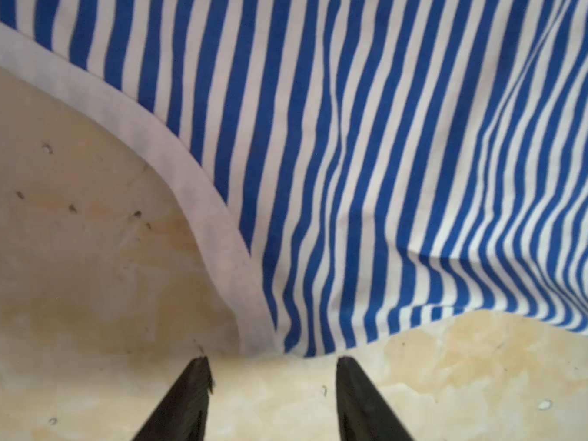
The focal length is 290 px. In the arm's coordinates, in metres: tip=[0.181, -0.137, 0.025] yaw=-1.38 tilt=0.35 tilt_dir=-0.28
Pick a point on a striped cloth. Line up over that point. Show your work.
Striped cloth: pixel (423, 111)
Spot straight below the gripper: (259, 340)
Gap right in the image ≈ 0.060 m
Gap up in the image ≈ 0.082 m
Image right, in the arm's axes = (cos(yaw), sin(yaw)) = (cos(-1.38), sin(-1.38)) = (0.190, -0.982)
Image up, in the arm's axes = (-sin(yaw), cos(yaw)) = (0.982, 0.190)
Move = gap right × image right + gap up × image up = 0.060 × (0.190, -0.982) + 0.082 × (0.982, 0.190) = (0.092, -0.043) m
New position = tip + move = (0.181, -0.137) + (0.092, -0.043) = (0.273, -0.180) m
Length of the move = √(0.092² + (-0.043)²) = 0.102 m
Lined up before the move (within 0.02 m)? 0.102 ≥ 0.02, so no
